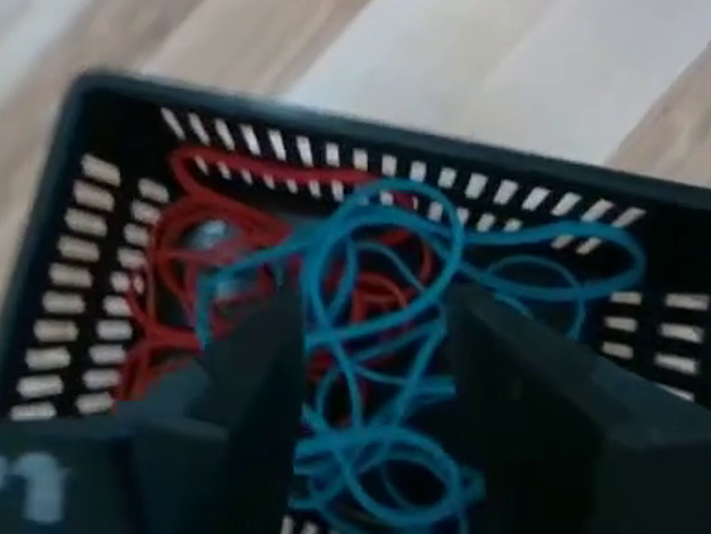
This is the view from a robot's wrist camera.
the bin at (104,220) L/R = left
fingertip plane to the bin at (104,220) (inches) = 1.9
